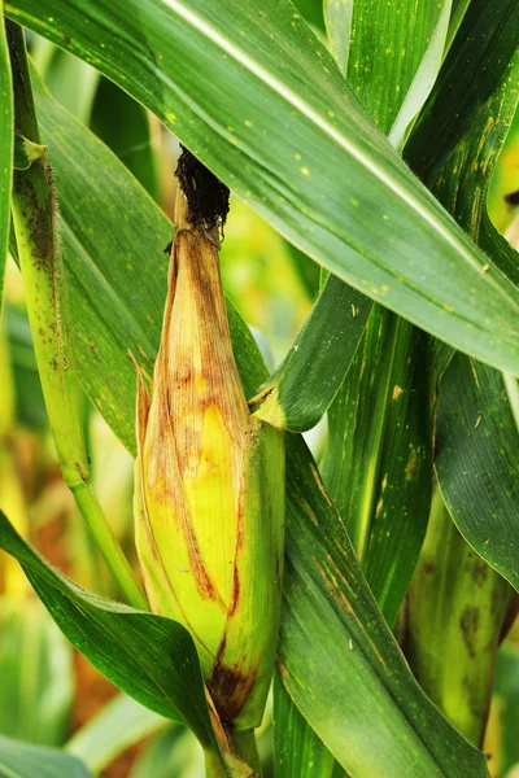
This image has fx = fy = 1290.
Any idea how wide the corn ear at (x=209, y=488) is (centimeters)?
Close to 6.3 cm.
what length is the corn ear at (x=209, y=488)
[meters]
0.225 m end to end.
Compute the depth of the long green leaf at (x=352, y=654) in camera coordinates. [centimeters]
About 58.7 cm.
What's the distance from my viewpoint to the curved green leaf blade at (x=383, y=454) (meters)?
Looks like 0.633 m.
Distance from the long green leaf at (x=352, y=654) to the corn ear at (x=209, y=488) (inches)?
Straight line: 4.4 in.
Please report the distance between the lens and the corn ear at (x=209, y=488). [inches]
About 21.2 in from the camera.
